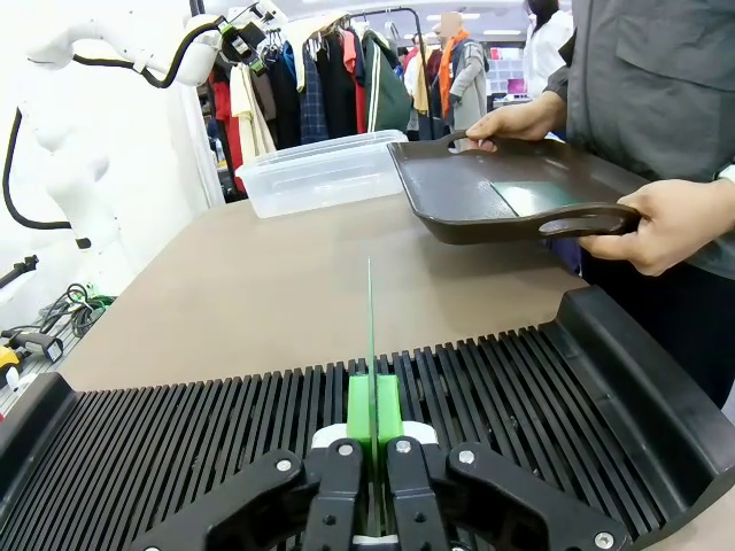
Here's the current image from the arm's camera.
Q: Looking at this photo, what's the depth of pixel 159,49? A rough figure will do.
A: approximately 753mm
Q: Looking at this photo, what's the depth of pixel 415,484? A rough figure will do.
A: approximately 98mm
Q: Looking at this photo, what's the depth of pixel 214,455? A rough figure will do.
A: approximately 225mm
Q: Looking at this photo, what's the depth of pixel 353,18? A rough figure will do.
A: approximately 1738mm
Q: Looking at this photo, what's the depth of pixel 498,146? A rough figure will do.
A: approximately 639mm
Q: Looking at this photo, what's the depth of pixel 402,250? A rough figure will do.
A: approximately 514mm
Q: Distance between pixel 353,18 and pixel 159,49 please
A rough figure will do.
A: approximately 1316mm
